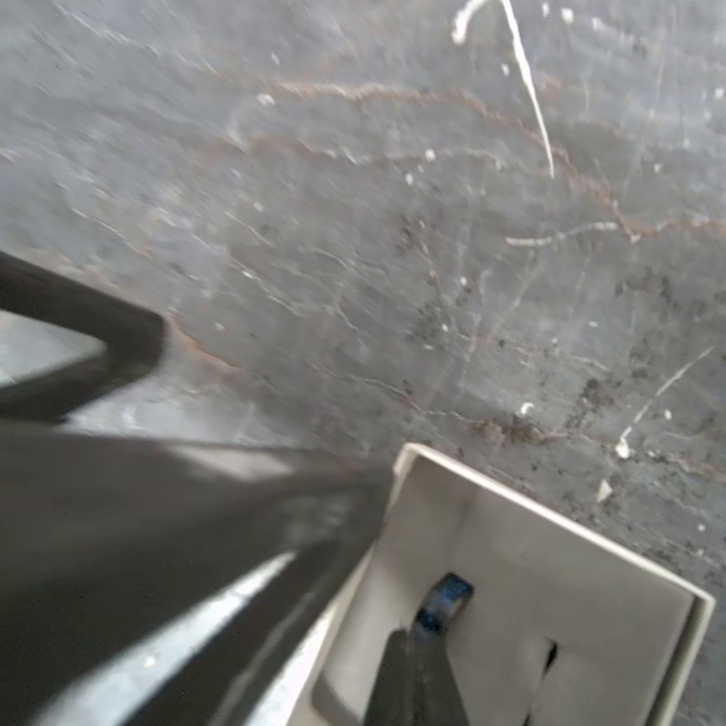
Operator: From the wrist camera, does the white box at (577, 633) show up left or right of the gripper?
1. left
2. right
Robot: 2. right
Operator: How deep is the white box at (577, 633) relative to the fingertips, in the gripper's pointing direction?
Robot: 16 mm
